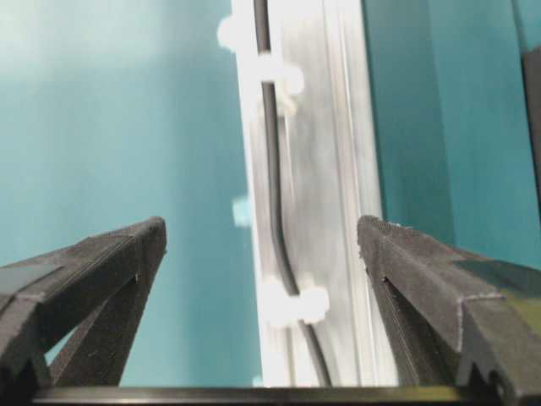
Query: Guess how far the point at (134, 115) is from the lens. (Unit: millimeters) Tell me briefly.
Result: The camera is separated from the point at (134, 115) by 277 mm.
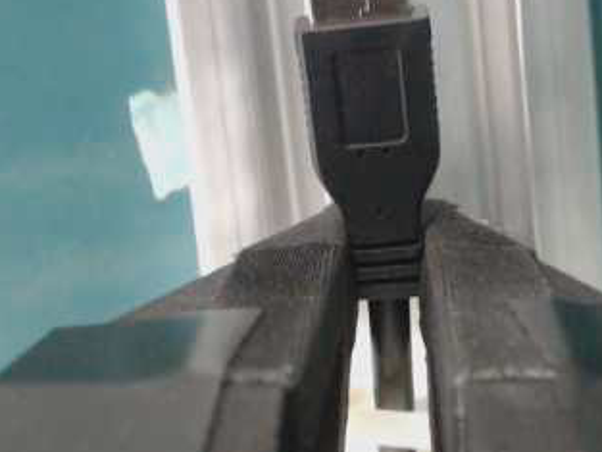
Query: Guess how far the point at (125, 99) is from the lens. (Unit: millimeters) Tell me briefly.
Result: The camera is separated from the point at (125, 99) by 199 mm.
